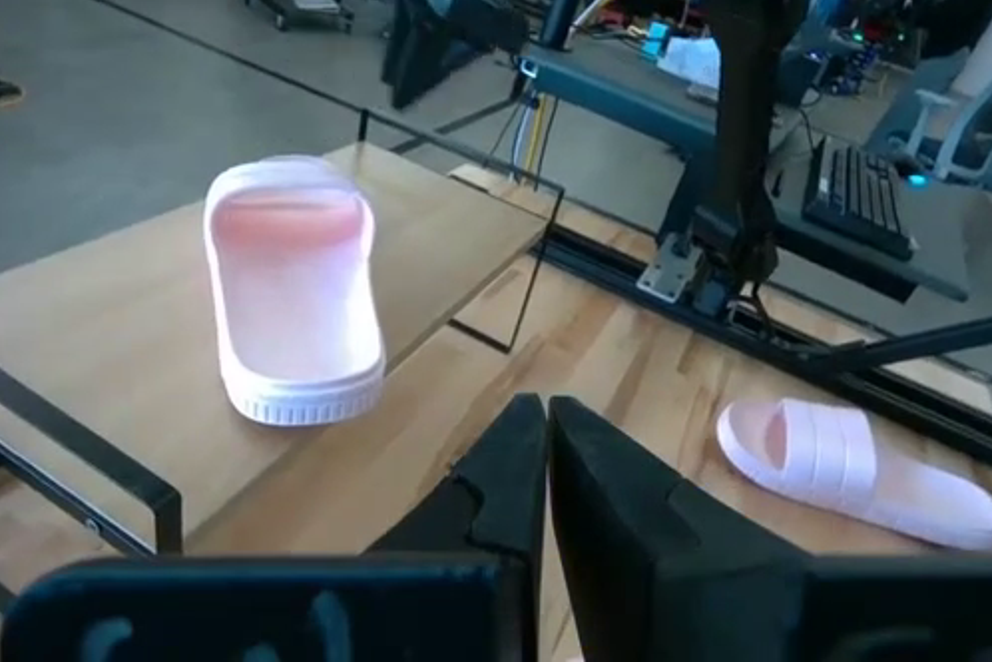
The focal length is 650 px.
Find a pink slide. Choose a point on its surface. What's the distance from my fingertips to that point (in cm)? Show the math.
Where the fingertips would meet: at (547, 422), depth ≈ 11.0 cm
Pink slide: at (797, 443), depth ≈ 55.7 cm
Forward = object depth - fingertip depth = 55.7 - 11.0 = 44.7 cm
Right of the fingertips ≈ 25.9 cm
Down from the fingertips ≈ 9.7 cm
Total distance = √(forward² + right² + down²) = √(44.7² + 25.9² + 9.7²) = 52.6 cm
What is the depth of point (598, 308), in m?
0.764
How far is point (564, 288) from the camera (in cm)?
78.7
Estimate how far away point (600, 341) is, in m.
0.706
